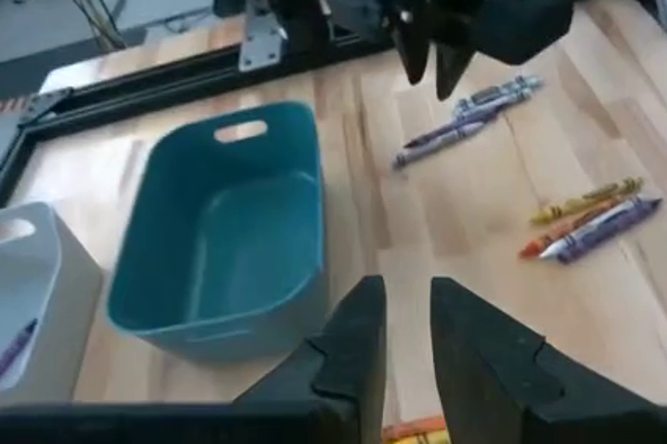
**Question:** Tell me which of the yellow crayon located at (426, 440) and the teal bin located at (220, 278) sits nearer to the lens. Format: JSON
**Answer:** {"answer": "yellow crayon"}

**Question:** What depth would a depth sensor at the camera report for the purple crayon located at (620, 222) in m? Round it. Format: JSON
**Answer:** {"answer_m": 0.37}

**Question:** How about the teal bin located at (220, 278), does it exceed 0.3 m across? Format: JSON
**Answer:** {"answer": false}

